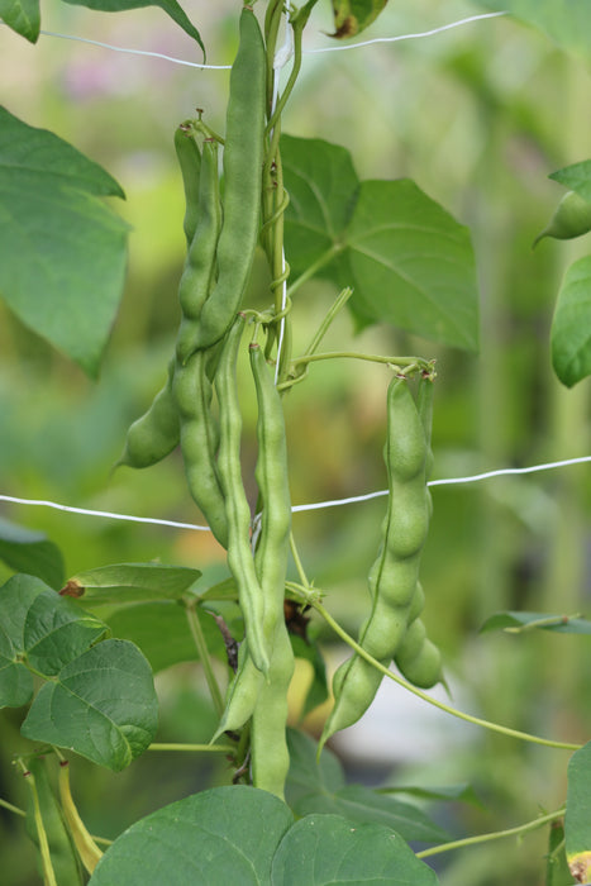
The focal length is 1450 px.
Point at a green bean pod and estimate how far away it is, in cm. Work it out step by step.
Location: (272, 584)
Edges: (257, 344), (272, 792)
Span in pixels = √((272 - 257)² + (792 - 344)²) = 448 px
True span ≈ 14.6 cm
Distance = focal length · true span / span in pixels = 1450 · 14.6 / 448 = 47.3 cm
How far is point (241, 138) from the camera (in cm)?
47.2
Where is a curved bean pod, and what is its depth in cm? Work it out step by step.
Location: (238, 500)
Edges: (236, 320), (263, 672)
Span in pixels = √((263 - 236)² + (672 - 320)²) = 353 px
True span ≈ 11.5 cm
Distance = focal length · true span / span in pixels = 1450 · 11.5 / 353 = 47.2 cm
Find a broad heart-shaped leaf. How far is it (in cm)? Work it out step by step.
Location: (381, 244)
Edges: (282, 153), (477, 330)
Span in pixels = √((477 - 282)² + (330 - 153)²) = 263 px
True span ≈ 10.9 cm
Distance = focal length · true span / span in pixels = 1450 · 10.9 / 263 = 60.1 cm
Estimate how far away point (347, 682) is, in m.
0.492
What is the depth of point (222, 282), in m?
0.478
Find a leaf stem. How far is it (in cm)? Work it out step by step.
Location: (429, 698)
Edges: (308, 601), (578, 748)
Span in pixels = √((578 - 308)² + (748 - 601)²) = 307 px
True span ≈ 10.5 cm
Distance = focal length · true span / span in pixels = 1450 · 10.5 / 307 = 49.6 cm
